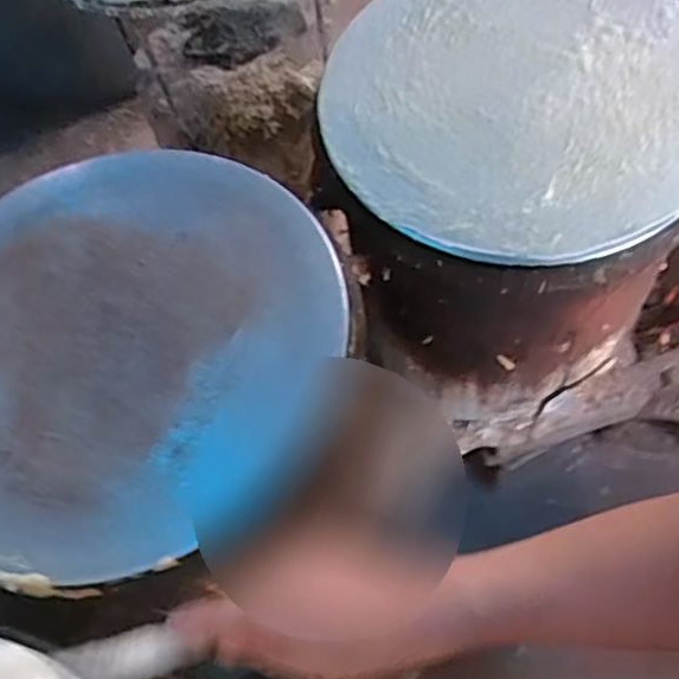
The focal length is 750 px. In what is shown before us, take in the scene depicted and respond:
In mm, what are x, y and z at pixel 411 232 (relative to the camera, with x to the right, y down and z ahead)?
(63, -93, 649)

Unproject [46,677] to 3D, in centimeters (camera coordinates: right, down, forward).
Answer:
(-18.4, 21.3, 47.5)

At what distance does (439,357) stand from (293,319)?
0.29 meters

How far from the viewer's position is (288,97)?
106.1cm

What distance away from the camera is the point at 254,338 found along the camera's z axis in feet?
1.90

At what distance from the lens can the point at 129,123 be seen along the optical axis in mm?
1950

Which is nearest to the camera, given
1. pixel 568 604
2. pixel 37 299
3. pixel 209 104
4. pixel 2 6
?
pixel 568 604

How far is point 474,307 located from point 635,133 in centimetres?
21.0

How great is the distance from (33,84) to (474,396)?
62.70 inches

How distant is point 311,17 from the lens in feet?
3.52

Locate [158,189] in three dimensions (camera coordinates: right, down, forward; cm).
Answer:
(-15.9, -13.2, 66.4)

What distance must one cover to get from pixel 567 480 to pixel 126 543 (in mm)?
1037

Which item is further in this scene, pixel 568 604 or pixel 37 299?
pixel 37 299

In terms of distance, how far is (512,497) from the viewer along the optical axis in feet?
4.47

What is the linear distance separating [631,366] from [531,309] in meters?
0.51

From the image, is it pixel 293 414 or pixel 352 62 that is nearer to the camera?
pixel 293 414

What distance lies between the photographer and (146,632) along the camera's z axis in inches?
17.83

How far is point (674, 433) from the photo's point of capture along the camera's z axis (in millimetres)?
1307

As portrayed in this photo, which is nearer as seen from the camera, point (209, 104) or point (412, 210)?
point (412, 210)

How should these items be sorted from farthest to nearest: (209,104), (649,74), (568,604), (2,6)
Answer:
(2,6), (209,104), (649,74), (568,604)

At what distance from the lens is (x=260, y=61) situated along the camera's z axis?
1.05 metres

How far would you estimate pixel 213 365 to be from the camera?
0.57m

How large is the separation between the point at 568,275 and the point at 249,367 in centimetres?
28.0
